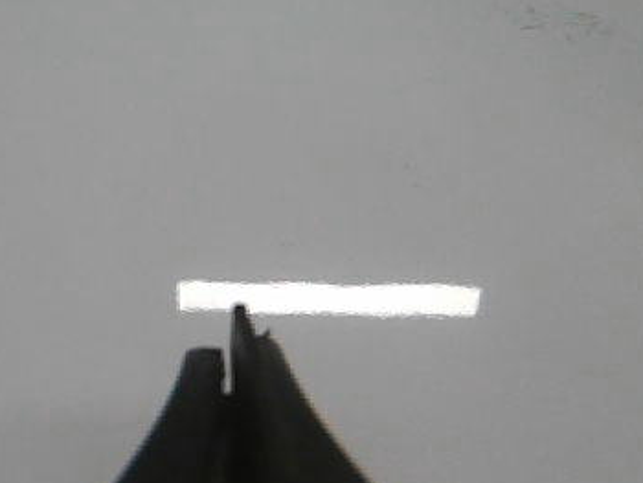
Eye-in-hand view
Can you estimate how far the spot at <52, 146> is from the spot at <485, 171> in metres? Round it.

0.17 m

Straight-line distance, the spot at <392, 359> to the spot at <280, 430> in metres? Round it.

0.25 m

Of the spot at <280, 430> and the spot at <61, 406>, which lies nearer to the camera?

the spot at <280, 430>

